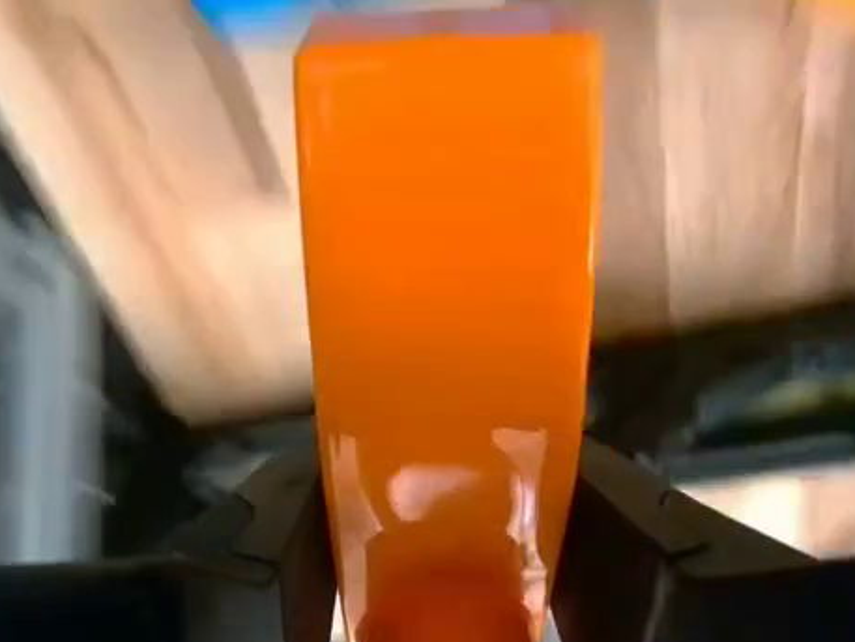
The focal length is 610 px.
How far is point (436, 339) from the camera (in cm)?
6.8
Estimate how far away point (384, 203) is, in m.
0.063
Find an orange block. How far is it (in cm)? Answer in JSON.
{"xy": [448, 334], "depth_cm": 6.7}
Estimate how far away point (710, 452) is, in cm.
24.4
